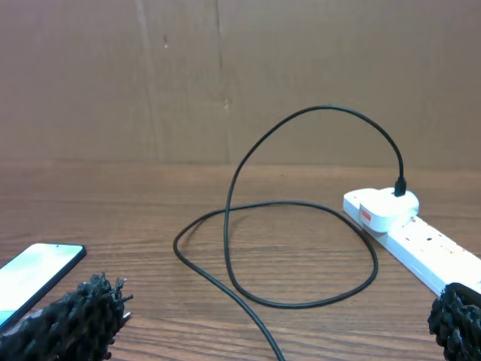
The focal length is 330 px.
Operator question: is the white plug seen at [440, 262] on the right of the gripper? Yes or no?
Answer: yes
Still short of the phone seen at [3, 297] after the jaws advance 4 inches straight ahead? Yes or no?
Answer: yes
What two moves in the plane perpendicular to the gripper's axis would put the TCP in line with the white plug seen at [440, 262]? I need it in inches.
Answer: right by 6.3 inches, then down by 5.8 inches
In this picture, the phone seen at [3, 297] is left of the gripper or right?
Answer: left
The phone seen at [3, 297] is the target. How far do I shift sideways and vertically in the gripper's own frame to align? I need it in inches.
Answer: left by 11.3 inches, then down by 6.9 inches
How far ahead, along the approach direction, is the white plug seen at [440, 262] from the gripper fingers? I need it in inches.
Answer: roughly 7.9 inches
